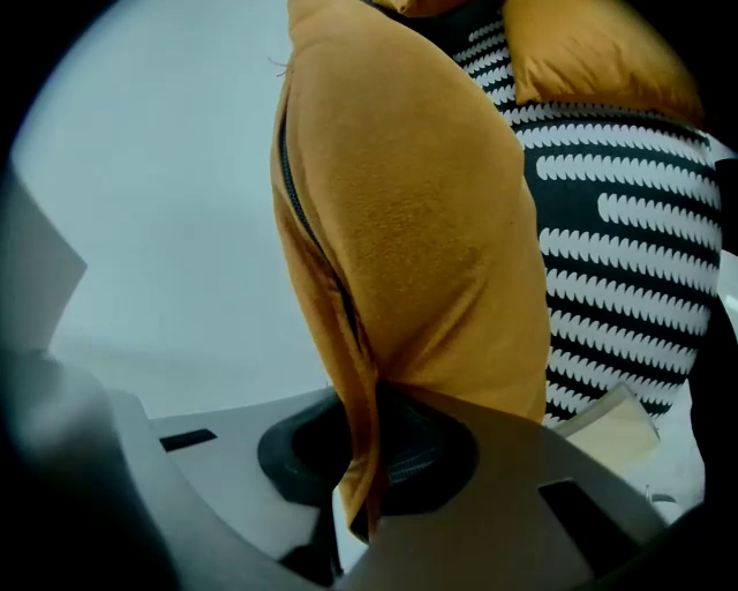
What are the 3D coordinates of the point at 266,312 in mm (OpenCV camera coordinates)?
(-176, 26, 267)

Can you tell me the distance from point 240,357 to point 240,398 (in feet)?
0.287

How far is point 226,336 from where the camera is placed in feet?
0.794

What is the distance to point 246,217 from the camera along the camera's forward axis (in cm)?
22.8

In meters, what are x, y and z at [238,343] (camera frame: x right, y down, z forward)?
(-0.230, 0.080, 0.252)

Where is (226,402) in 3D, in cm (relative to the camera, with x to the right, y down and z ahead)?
(-27.5, 20.0, 24.4)

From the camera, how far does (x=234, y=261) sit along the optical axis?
0.766 feet

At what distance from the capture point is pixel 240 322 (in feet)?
0.827

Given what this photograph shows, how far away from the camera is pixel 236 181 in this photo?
0.670ft

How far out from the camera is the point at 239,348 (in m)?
0.253

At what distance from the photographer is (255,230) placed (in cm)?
24.1

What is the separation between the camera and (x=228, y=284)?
235 mm

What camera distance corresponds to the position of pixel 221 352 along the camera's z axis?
0.239 m
